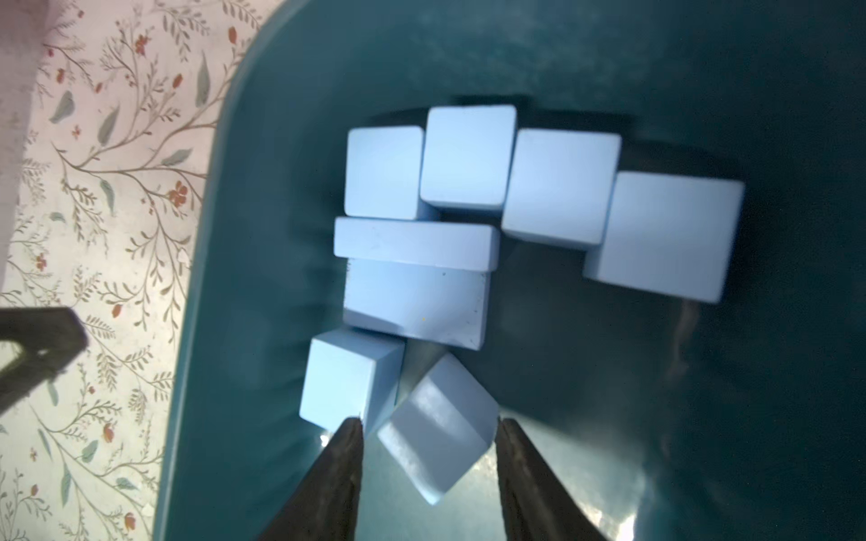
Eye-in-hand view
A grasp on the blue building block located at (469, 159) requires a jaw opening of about 2.9 cm.
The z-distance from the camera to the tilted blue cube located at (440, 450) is 10.0 cm.
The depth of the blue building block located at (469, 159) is 10.0 cm.
